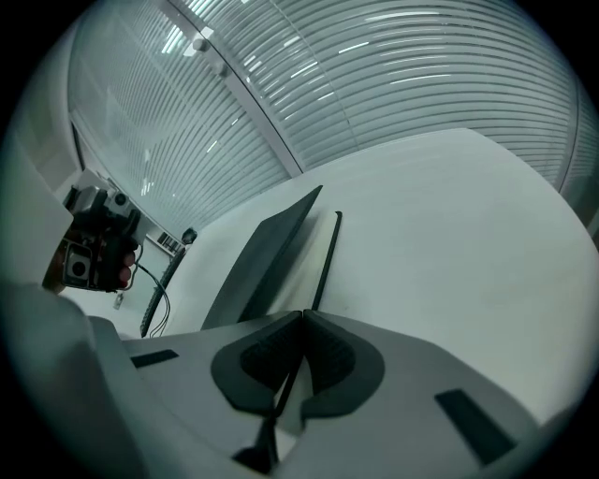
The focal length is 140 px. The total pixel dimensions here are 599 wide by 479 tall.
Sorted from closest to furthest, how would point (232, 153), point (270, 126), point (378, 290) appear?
1. point (378, 290)
2. point (270, 126)
3. point (232, 153)

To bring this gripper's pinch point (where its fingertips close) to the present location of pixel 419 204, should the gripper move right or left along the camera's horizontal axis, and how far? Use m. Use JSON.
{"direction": "right", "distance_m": 0.142}

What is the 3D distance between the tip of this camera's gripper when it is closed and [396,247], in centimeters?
10.8

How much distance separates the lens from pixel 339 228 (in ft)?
0.565

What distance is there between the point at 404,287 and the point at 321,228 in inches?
4.72

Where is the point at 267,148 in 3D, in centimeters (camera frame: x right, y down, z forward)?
(-9.5, -25.6, 35.8)

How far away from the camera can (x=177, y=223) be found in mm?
764

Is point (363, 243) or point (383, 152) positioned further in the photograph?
point (383, 152)

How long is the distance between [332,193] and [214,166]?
446 millimetres

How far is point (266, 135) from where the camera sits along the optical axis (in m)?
0.303

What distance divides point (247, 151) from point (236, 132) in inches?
2.53

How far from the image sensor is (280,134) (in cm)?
30.9

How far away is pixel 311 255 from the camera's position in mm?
167

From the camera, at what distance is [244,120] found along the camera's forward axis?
30.1 cm

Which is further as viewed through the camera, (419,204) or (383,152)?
(383,152)

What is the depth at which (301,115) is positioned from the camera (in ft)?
0.909

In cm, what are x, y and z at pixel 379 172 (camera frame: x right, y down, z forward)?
(12.9, -10.7, 20.1)

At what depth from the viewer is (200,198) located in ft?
1.837

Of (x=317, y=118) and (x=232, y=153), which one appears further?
(x=232, y=153)

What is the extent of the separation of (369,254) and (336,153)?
319mm

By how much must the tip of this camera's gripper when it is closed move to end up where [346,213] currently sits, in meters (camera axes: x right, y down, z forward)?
(0.068, -0.085, 0.075)

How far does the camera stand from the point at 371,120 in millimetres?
253

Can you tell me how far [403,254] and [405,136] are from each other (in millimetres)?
345

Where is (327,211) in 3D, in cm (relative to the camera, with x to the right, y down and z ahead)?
(3.9, -3.9, 20.5)

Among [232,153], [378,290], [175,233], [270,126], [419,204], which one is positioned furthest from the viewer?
[175,233]

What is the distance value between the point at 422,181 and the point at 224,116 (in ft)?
1.581
